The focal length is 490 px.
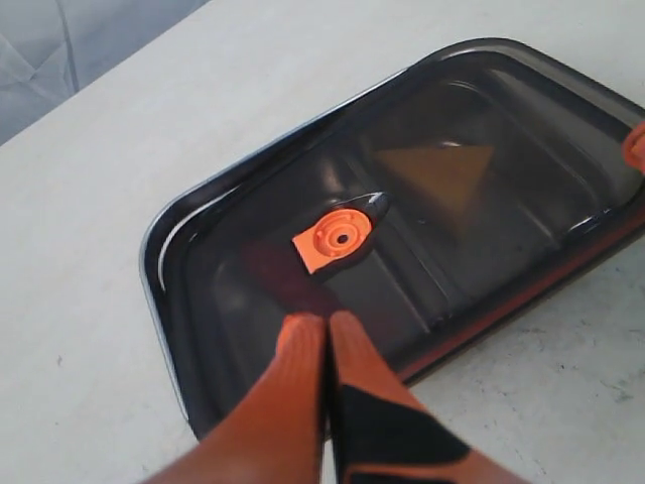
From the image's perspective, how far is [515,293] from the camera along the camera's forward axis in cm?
20.0

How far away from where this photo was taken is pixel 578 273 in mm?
202

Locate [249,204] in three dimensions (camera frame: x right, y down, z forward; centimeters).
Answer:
(-4.2, -0.9, 28.8)

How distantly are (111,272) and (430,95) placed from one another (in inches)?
9.60

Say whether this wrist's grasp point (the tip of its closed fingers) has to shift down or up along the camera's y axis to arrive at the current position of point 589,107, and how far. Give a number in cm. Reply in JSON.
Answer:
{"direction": "up", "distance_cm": 8.2}

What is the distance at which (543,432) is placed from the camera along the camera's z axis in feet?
0.773

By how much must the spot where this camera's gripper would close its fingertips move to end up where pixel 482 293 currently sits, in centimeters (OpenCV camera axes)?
(6.6, 0.0, 9.1)

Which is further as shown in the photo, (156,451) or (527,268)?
(156,451)

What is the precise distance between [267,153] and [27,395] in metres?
0.214

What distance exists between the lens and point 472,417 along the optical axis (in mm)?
246

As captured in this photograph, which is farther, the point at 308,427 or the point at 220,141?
the point at 220,141

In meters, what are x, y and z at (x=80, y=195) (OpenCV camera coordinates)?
(-0.192, -0.019, 0.397)

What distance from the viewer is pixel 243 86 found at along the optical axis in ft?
1.379

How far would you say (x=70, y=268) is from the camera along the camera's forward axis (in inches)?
14.14

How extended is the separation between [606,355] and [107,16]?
20.71 inches

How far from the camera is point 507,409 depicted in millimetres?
244

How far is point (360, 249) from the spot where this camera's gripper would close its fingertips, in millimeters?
114

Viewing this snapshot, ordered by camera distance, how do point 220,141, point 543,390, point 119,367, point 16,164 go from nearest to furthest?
1. point 543,390
2. point 119,367
3. point 220,141
4. point 16,164

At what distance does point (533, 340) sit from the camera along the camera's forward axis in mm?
258

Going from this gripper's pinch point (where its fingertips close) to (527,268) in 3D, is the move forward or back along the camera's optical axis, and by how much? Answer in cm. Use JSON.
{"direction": "forward", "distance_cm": 8.7}

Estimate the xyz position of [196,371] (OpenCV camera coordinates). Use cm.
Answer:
(-5.6, 6.8, 22.1)

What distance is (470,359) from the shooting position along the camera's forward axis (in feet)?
0.854

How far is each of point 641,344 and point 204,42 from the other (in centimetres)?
41.3

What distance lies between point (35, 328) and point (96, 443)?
0.326 feet

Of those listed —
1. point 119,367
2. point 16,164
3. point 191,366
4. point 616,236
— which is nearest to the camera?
point 616,236

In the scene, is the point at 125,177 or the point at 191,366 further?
the point at 125,177

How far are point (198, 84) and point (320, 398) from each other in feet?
1.301
